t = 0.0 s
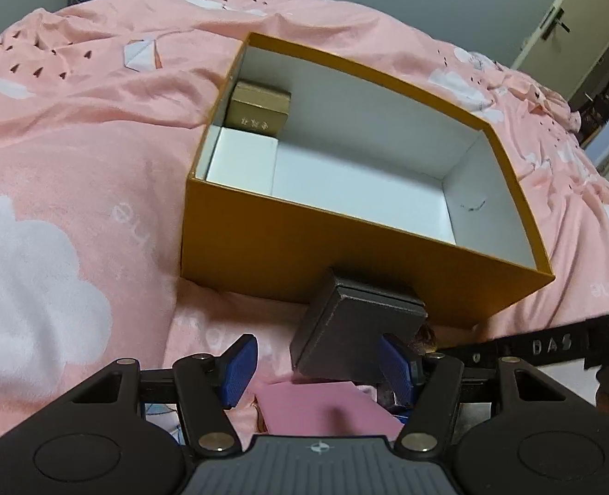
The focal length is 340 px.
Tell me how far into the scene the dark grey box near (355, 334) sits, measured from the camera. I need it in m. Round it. I'd say 0.22 metres.
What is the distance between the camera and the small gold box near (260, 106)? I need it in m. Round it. 0.32 metres.
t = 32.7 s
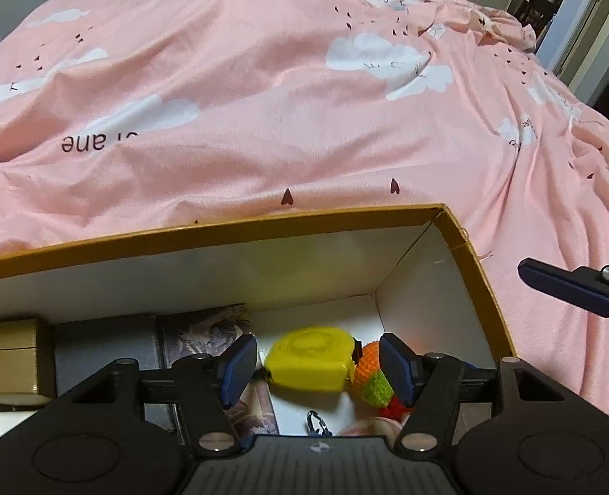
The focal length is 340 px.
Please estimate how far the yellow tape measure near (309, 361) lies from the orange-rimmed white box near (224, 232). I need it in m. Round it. My estimate is 0.09 metres.
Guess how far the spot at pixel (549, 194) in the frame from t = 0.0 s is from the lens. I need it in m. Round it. Roughly 0.48 metres from the viewpoint.
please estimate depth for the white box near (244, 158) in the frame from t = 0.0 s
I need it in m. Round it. Estimated at 0.31 metres.
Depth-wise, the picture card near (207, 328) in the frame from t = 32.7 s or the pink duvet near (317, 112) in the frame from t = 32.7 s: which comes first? The picture card, it seems.
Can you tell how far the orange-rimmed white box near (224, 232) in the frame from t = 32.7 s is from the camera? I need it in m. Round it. Estimated at 0.14 metres.
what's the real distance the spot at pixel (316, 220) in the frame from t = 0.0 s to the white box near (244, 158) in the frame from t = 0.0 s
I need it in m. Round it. I'd say 0.15 metres.
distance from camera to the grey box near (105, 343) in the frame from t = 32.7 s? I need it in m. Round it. About 0.17 metres from the camera.
